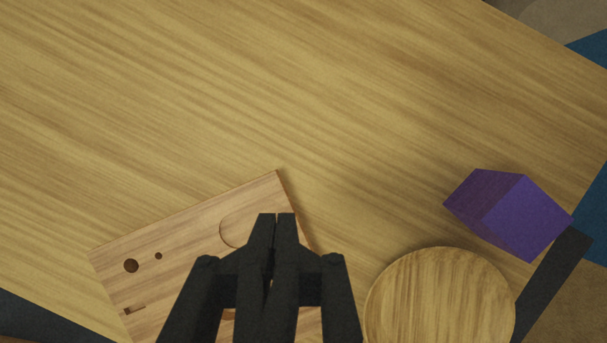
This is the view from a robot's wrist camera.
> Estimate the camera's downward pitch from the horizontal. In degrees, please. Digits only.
84
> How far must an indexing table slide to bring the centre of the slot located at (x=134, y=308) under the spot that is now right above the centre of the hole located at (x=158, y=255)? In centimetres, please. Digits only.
5.6
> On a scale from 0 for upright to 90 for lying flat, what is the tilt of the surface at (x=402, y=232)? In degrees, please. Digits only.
90
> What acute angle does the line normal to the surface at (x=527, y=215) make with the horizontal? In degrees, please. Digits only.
90
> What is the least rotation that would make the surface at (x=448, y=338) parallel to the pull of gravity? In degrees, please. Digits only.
90
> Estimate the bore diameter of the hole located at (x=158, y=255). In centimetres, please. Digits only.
0.7
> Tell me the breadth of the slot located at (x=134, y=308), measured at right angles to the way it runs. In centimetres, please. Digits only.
0.7
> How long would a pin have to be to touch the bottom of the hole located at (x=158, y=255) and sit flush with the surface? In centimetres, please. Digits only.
0.8
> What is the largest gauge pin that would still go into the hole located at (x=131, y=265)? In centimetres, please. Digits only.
1.4
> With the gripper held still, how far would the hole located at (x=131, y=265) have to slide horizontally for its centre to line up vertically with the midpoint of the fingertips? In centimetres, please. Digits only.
16.0
